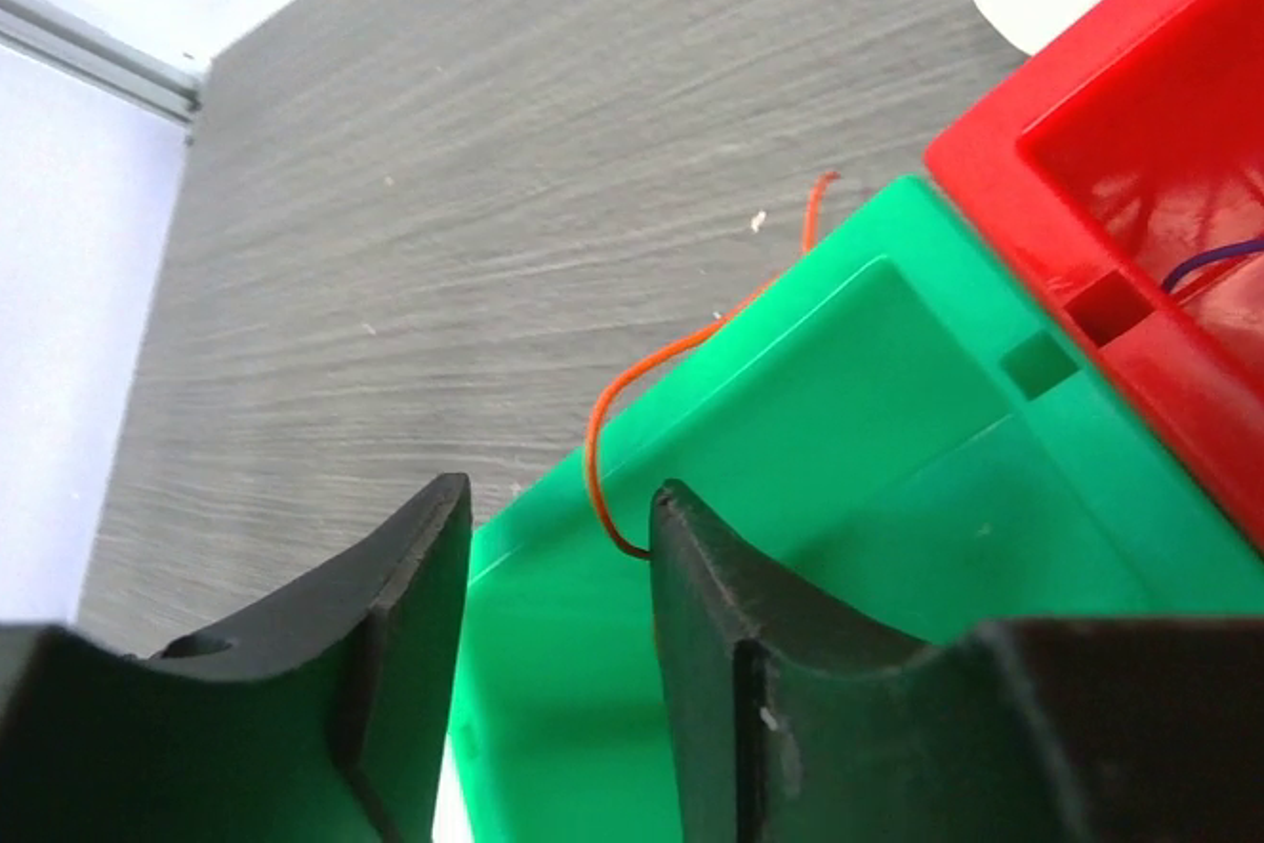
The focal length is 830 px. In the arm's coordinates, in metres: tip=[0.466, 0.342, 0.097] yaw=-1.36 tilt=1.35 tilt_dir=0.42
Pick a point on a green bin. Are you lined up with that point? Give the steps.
Green bin: pixel (977, 533)
Where the gripper would land if lowered vertically: (576, 501)
Offset right in the image ≈ 0.049 m
Offset up in the image ≈ -0.002 m
Image right, in the arm's axes = (cos(yaw), sin(yaw)) = (cos(-1.36), sin(-1.36)) = (0.209, -0.978)
Image up, in the arm's axes = (-sin(yaw), cos(yaw)) = (0.978, 0.209)
Move = offset right * image right + offset up * image up = 0.049 * (0.209, -0.978) + (-0.002) * (0.978, 0.209) = (0.008, -0.048) m
Goal = tip + move = (0.466, 0.342) + (0.008, -0.048) = (0.474, 0.294) m
Length of the move = sqrt(0.008^2 + (-0.048)^2) = 0.049 m
Lined up (within 0.02 m)? 0.049 >= 0.02, so no
